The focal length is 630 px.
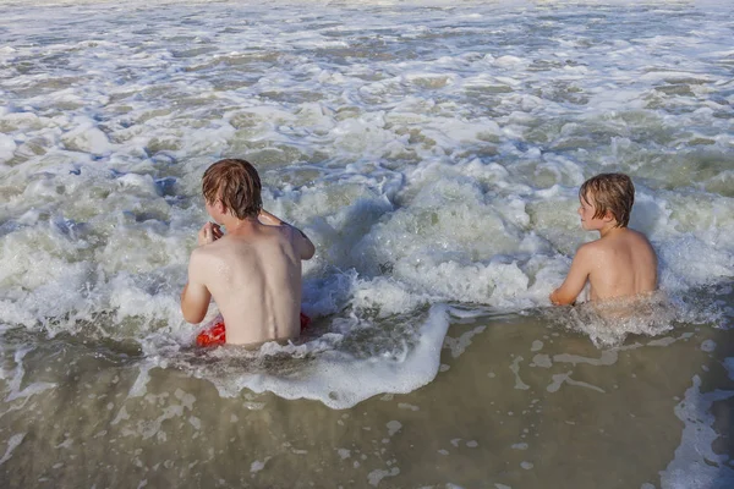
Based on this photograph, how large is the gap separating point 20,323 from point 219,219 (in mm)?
1480

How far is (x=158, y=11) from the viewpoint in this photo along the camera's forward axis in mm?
19844

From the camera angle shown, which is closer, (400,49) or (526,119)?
(526,119)

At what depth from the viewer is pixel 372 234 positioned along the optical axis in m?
4.79

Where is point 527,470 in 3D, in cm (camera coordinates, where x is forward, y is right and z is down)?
(255, 66, 92)

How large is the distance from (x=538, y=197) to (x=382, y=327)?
2.29 meters

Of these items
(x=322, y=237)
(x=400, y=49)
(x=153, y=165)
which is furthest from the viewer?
(x=400, y=49)

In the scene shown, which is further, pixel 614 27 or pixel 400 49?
pixel 614 27

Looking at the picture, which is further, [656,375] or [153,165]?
[153,165]

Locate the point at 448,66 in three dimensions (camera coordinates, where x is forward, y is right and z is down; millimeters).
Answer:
(10352, 1347, -2948)

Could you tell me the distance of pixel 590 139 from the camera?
668 centimetres

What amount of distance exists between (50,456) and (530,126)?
599 centimetres

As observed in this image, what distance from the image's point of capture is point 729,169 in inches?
225

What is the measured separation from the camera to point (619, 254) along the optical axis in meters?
3.60

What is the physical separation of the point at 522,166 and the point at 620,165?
0.92 m

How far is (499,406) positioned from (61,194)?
14.6 ft

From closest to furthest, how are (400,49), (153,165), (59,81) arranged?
(153,165), (59,81), (400,49)

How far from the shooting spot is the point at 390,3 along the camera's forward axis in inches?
810

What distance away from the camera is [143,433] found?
2.84 meters

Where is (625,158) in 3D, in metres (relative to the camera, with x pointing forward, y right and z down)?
(6.08, 2.52, -0.84)

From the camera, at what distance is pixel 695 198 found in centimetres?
509

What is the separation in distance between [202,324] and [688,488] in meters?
2.66

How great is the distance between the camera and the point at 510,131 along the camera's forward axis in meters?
7.05
